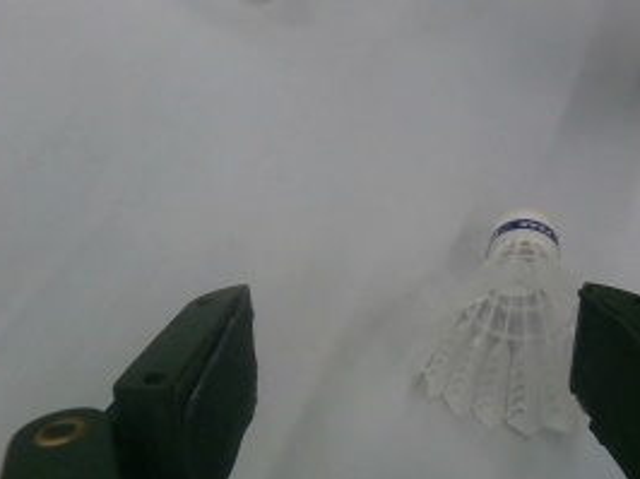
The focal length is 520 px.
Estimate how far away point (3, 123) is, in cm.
19.6
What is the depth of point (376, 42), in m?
0.258
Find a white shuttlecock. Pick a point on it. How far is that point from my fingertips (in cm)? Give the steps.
Where the fingertips would meet: at (408, 323), depth ≈ 11.4 cm
White shuttlecock: at (499, 362), depth ≈ 19.0 cm
Ahead = object depth - fingertip depth = 19.0 - 11.4 = 7.6 cm
Right of the fingertips ≈ 4.0 cm
Down from the fingertips ≈ 1.9 cm
Distance = √(ahead² + right² + down²) = √(7.6² + 4.0² + 1.9²) = 8.8 cm
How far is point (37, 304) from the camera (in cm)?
16.9
